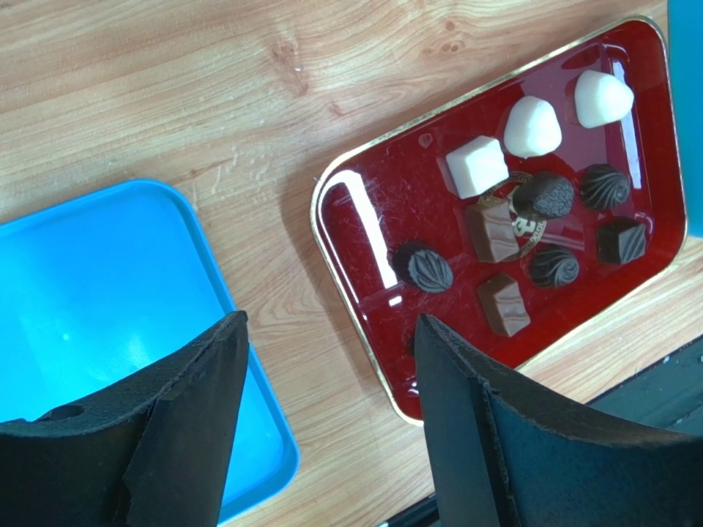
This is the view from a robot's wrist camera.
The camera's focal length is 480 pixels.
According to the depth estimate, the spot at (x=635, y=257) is 31.8 cm from the camera.
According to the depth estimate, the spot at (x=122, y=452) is 6.0 cm from the camera.
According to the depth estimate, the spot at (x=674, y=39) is 31.0 cm from the camera.
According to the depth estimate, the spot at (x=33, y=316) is 20.6 cm from the camera.
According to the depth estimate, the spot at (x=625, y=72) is 29.8 cm from the camera.
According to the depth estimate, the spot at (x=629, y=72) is 29.9 cm from the camera.
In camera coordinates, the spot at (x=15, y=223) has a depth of 18.9 cm.
